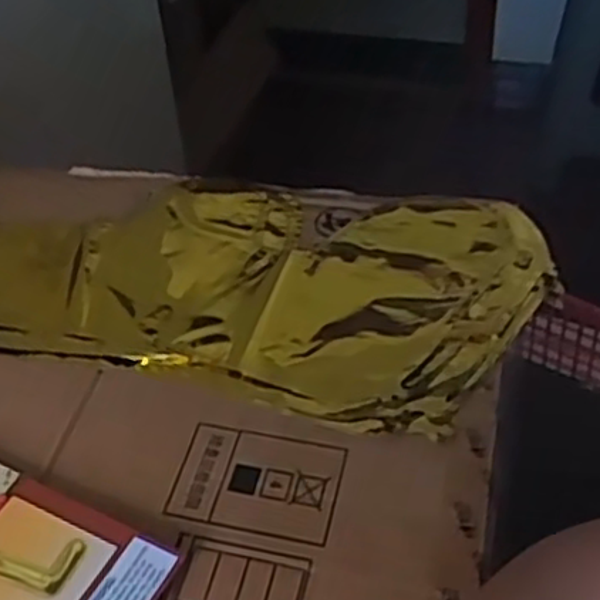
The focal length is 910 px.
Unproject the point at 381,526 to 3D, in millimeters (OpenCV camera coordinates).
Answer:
(45, 125, 504)

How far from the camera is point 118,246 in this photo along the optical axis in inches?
27.25

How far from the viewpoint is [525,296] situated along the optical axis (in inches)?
25.54

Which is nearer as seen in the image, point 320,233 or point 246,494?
point 246,494

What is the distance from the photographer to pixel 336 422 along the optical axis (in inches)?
21.80

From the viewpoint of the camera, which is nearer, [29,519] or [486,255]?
[29,519]

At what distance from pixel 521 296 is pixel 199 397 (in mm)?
241

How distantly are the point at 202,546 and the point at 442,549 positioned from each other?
0.423 feet

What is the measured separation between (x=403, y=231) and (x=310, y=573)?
313 millimetres

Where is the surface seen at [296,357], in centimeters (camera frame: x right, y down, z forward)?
(-0.2, 3.8, 60.2)

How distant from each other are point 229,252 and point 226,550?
0.264 metres

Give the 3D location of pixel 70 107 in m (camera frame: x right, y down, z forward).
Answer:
(-0.388, -0.326, 1.518)

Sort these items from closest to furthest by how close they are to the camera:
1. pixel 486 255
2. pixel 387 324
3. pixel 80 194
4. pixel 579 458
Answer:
pixel 387 324 < pixel 486 255 < pixel 80 194 < pixel 579 458

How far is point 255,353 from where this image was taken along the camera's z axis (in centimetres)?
60.2

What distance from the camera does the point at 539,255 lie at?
0.681 meters

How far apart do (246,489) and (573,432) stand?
1.545 feet

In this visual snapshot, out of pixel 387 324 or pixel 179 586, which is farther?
pixel 387 324

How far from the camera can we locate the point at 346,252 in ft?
2.232

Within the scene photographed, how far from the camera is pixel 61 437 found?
0.545m

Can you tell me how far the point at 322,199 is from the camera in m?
0.748

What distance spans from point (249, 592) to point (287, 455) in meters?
0.092

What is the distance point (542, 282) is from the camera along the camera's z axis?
66.4 centimetres

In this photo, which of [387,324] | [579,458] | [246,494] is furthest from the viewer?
[579,458]
